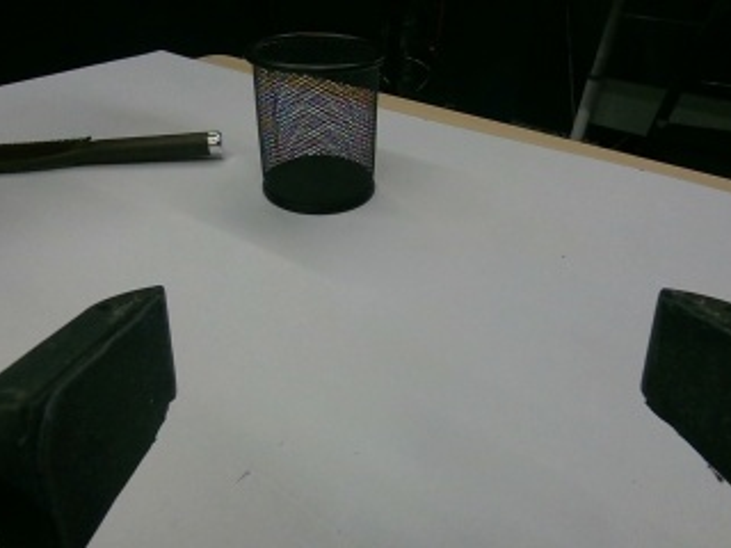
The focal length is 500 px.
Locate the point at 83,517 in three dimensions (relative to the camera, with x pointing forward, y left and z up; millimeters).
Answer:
(63, 36, -31)

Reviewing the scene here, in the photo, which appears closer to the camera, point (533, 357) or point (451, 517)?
point (451, 517)

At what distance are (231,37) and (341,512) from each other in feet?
5.070

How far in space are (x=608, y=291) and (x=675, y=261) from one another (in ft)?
0.205

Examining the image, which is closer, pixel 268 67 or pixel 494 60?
pixel 268 67

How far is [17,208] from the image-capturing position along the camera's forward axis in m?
0.332

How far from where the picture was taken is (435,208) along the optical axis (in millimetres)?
352

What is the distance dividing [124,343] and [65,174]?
1.210 feet

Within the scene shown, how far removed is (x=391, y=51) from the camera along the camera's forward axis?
179.0 cm

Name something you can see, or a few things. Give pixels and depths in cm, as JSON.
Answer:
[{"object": "cup", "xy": [318, 122], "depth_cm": 30.2}]

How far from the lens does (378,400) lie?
0.718 ft

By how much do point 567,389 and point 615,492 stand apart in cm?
4.9

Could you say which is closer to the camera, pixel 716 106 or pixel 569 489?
pixel 569 489

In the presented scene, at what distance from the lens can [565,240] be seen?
32.5 centimetres

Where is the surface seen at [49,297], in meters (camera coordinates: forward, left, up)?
(0.263, 0.169, -0.013)

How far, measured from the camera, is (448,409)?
8.52 inches

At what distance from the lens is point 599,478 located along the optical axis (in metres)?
0.193

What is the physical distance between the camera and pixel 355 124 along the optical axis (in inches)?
12.31
